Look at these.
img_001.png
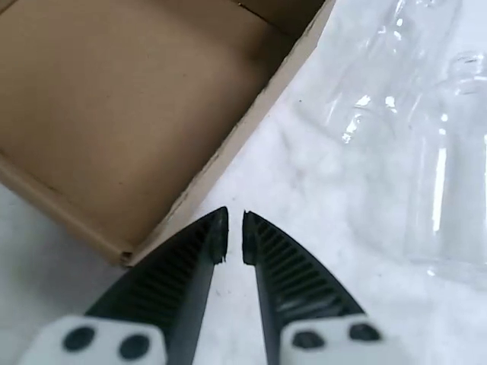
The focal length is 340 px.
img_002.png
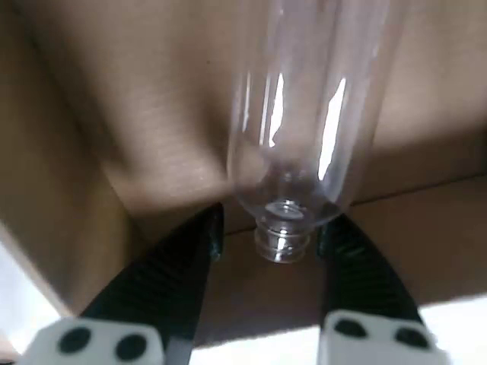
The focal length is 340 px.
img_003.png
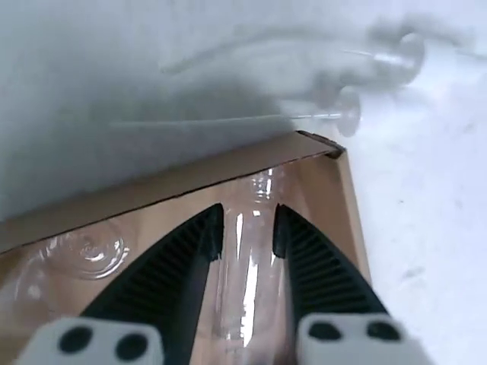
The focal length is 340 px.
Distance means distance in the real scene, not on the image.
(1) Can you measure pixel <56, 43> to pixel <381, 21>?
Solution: 14.8 centimeters.
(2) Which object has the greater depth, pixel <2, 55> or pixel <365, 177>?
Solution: Pixel <365, 177>.
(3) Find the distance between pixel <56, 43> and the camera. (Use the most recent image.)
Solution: 14.6 centimeters.
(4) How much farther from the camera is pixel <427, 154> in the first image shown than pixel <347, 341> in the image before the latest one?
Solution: 11.6 centimeters.
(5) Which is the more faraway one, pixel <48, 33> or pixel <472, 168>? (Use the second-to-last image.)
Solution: Pixel <472, 168>.
